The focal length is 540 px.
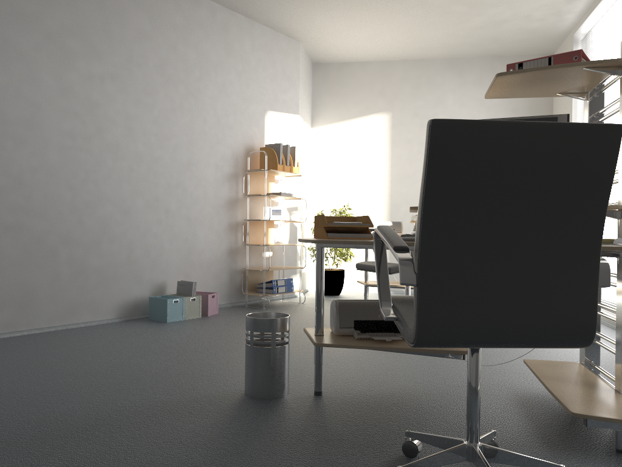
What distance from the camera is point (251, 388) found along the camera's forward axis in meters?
2.47

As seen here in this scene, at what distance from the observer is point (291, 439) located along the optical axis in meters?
1.98

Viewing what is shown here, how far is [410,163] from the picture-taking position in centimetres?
689

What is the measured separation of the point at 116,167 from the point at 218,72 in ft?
5.02

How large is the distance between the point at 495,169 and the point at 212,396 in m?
1.72

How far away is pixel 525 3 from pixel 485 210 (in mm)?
4647

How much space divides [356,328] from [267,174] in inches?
136

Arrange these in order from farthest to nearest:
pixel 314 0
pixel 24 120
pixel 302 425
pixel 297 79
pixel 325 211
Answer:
pixel 325 211
pixel 297 79
pixel 314 0
pixel 24 120
pixel 302 425

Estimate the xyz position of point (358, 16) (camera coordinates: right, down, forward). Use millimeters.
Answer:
(491, -2232, 5552)

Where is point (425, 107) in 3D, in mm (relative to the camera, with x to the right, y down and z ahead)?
(1457, -1596, 6855)

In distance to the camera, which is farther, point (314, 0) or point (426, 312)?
point (314, 0)

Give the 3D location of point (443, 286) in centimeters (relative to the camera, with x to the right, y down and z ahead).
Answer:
(35, 14, 141)

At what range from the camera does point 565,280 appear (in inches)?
56.0

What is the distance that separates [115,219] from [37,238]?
65 cm

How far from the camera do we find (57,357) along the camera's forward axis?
10.5 feet

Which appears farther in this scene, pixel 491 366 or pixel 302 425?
pixel 491 366

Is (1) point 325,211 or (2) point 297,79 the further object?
(1) point 325,211

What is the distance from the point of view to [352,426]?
2.12 meters

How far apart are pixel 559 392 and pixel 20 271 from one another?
3.51m

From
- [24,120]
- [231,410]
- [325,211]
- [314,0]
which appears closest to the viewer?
[231,410]

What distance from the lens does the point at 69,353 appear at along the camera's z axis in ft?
10.8

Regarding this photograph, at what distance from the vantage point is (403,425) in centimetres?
214

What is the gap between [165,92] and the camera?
4811 millimetres
